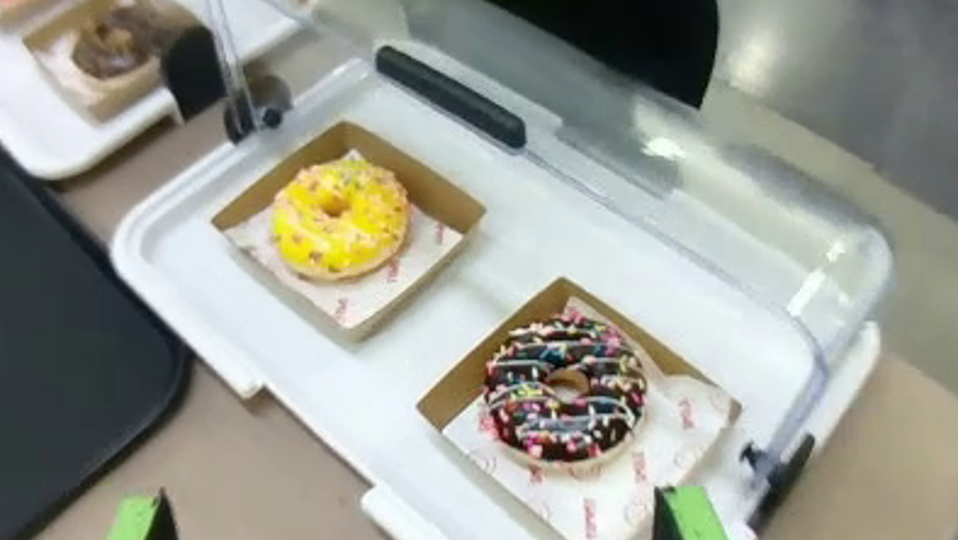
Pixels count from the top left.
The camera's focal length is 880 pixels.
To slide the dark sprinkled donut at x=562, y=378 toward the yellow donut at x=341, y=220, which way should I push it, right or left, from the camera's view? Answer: left
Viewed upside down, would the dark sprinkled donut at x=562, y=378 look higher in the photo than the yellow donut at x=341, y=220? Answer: yes
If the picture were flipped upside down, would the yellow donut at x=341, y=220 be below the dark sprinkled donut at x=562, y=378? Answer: yes
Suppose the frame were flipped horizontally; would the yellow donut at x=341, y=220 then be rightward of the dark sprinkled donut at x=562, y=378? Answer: yes
